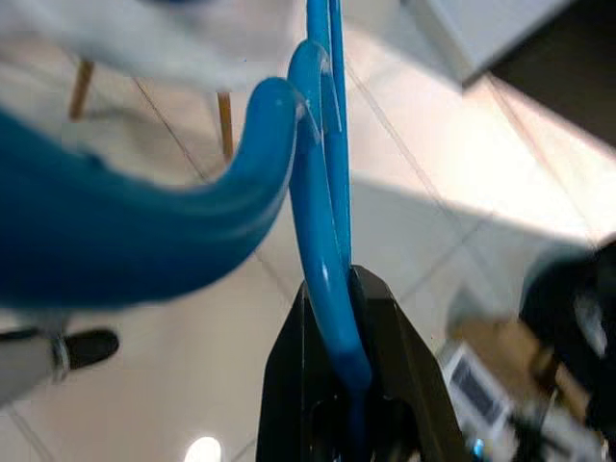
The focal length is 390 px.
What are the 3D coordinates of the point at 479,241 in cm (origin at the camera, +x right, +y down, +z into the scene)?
(52.9, 4.7, 118.7)

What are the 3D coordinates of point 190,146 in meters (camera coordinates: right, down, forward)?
(-0.294, -0.199, 0.985)

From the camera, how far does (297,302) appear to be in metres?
0.083

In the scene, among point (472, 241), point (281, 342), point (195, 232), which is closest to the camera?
point (195, 232)

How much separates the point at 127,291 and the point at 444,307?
1128 mm

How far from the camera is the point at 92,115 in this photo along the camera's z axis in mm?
930

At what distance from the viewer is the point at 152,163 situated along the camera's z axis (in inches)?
37.13

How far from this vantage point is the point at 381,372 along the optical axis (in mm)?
66

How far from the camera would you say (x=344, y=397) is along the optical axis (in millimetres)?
68

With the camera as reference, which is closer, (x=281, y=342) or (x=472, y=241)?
(x=281, y=342)

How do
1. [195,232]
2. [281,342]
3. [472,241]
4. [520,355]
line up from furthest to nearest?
[472,241]
[520,355]
[281,342]
[195,232]

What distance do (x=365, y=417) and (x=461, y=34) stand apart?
1.378 m

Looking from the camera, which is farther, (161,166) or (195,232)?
(161,166)

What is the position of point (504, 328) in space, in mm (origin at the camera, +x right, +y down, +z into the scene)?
(447, 232, 874)

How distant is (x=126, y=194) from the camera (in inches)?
2.42

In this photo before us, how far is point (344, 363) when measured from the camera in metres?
0.068

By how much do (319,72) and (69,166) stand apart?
0.181 ft

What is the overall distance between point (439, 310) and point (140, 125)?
3.026 ft

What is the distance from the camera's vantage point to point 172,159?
3.149ft

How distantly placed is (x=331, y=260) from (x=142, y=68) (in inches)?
25.85

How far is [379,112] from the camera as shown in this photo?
1154 millimetres

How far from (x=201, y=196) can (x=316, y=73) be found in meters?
0.043
